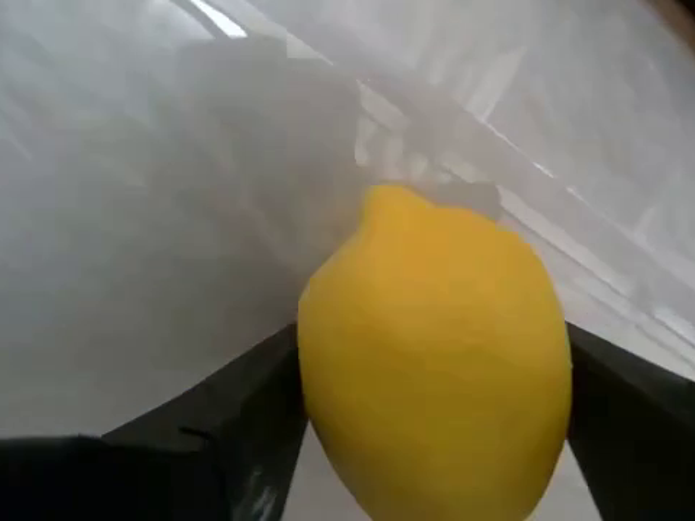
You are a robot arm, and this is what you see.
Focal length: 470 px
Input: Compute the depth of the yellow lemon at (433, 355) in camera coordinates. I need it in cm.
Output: about 7.5 cm
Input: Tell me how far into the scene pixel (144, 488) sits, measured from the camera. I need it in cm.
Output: about 4.6 cm
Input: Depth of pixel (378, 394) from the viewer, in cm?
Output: about 7.8 cm
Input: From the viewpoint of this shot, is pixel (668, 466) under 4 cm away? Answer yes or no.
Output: no
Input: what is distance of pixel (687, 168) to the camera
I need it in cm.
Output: about 11.1 cm
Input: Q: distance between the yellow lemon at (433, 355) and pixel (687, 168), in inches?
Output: about 3.5 in
